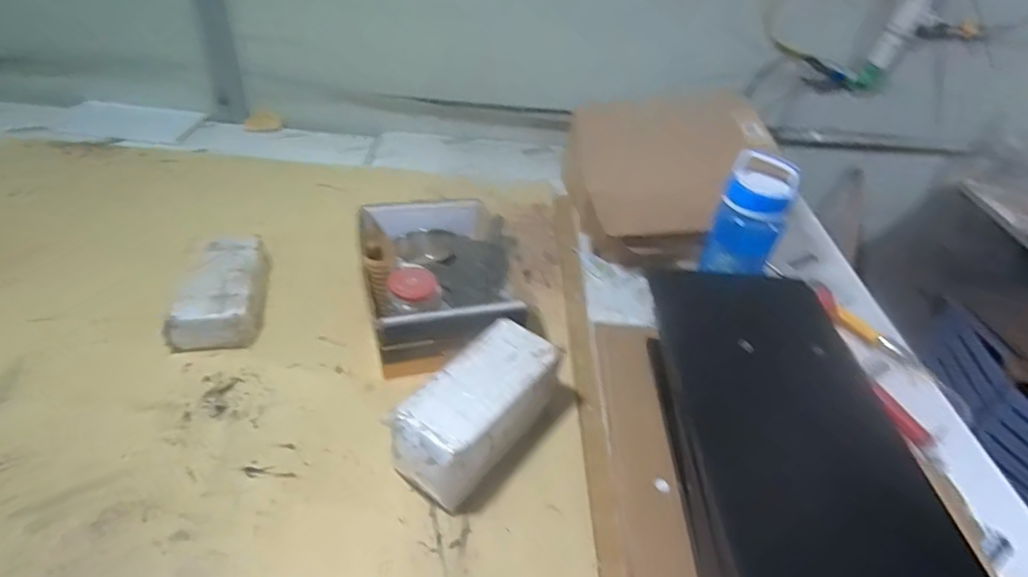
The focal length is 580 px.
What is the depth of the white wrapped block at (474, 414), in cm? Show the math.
Opposite edges: (538, 335), (408, 481)
Actual span ≈ 23.9 cm
Span in the image = √((538 - 408)² + (481 - 335)²) = 195 px
Distance from the camera = focal length · actual span / span in the image = 580 · 23.9 / 195 = 71.1 cm
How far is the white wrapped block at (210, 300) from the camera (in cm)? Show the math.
Opposite edges: (218, 238), (217, 349)
Actual span ≈ 16.3 cm
Span in the image = √((218 - 217)² + (349 - 238)²) = 111 px
Distance from the camera = focal length · actual span / span in the image = 580 · 16.3 / 111 = 85.2 cm
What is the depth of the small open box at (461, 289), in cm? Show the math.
Opposite edges: (395, 202), (431, 371)
Actual span ≈ 26.7 cm
Span in the image = √((431 - 395)² + (371 - 202)²) = 173 px
Distance from the camera = focal length · actual span / span in the image = 580 · 26.7 / 173 = 89.5 cm
